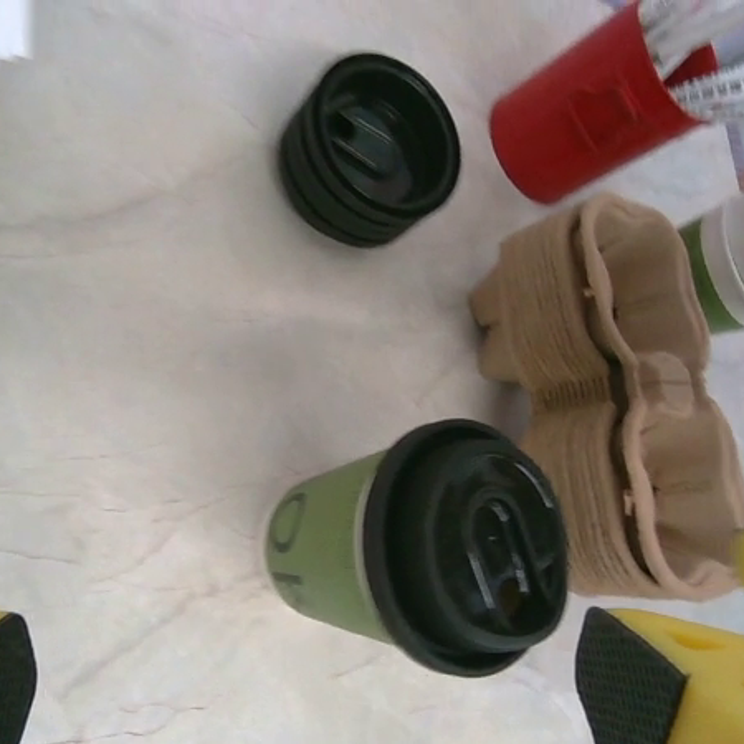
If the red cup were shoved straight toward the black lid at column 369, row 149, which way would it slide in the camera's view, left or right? left
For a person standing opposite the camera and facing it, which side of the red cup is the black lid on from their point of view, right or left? right
